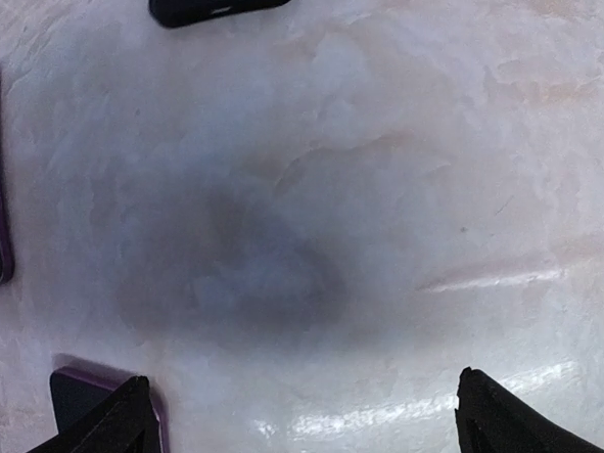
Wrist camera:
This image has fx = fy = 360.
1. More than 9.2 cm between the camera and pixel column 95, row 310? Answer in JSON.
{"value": true}
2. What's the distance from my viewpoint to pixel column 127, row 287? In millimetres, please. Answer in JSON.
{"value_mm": 155}
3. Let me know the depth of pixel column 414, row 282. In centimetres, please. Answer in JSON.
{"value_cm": 14.4}
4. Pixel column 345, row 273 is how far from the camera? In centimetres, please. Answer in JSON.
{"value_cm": 14.7}
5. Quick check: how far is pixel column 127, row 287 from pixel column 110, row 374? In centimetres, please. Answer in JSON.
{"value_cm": 4.9}
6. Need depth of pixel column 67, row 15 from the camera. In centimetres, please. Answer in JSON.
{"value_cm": 16.4}
